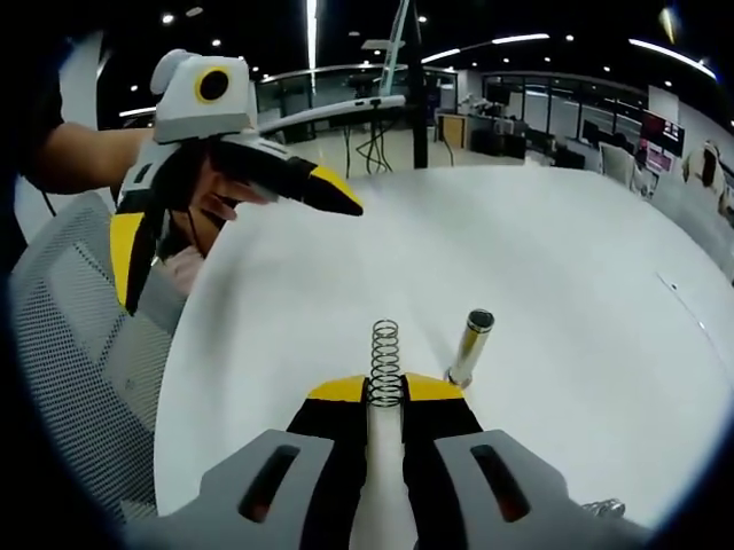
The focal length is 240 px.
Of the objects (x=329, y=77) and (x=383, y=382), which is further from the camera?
(x=329, y=77)

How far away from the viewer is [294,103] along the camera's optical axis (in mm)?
4077

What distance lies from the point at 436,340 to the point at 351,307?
0.228 feet

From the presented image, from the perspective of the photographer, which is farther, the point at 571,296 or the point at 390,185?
the point at 390,185

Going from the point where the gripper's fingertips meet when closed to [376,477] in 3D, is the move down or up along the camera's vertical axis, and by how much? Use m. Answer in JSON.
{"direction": "down", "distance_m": 0.041}

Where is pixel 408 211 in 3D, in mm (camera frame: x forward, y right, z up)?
(320, 45, 80)

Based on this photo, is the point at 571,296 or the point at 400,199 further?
the point at 400,199

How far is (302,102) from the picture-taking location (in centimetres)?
409.2

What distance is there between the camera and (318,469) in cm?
4.3

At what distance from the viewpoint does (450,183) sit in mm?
414

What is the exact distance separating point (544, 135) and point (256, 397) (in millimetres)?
5512

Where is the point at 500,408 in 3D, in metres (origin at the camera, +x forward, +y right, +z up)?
(0.110, 0.072, -0.080)

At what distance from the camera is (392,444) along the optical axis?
0.337ft

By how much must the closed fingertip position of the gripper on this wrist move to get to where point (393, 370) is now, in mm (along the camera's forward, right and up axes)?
(13, 7, 1)

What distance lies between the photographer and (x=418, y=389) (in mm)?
92

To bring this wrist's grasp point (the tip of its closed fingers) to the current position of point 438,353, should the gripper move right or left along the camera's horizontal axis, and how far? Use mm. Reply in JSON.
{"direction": "right", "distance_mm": 37}

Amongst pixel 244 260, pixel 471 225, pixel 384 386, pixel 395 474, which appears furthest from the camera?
pixel 471 225

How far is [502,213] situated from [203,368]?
0.39m

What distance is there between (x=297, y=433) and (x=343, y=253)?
7.84 inches

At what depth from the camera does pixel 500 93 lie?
3.31 m

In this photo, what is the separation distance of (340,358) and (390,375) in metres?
0.04

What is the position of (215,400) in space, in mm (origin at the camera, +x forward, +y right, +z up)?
(119, -108, -88)

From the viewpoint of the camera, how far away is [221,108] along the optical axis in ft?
0.40

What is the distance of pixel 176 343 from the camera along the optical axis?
0.512 ft

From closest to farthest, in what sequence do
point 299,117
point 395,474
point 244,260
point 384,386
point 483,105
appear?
point 395,474, point 384,386, point 244,260, point 299,117, point 483,105

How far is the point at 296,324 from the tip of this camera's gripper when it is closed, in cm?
8.3

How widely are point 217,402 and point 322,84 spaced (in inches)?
224.31
